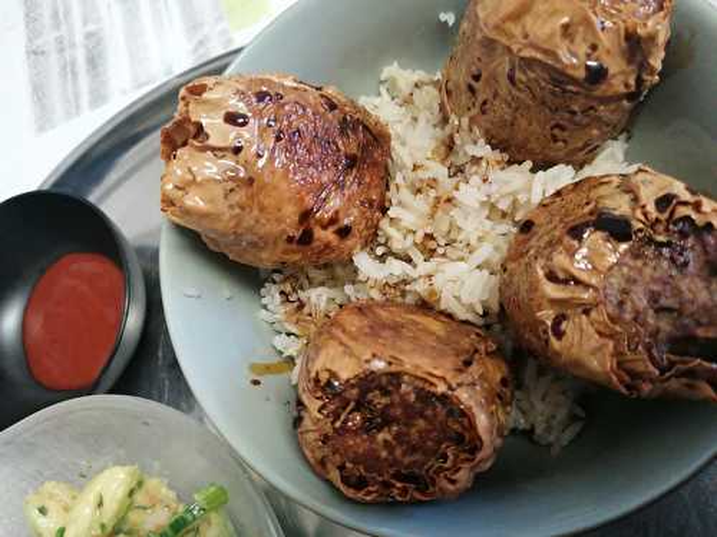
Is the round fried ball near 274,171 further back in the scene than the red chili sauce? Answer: No
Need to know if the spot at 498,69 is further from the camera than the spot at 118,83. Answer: No
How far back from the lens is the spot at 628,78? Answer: 10.1 inches
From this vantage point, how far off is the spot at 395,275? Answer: 11.2 inches
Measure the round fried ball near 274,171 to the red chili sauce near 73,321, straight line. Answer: 4.4 inches
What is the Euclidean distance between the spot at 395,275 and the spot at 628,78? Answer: 3.2 inches
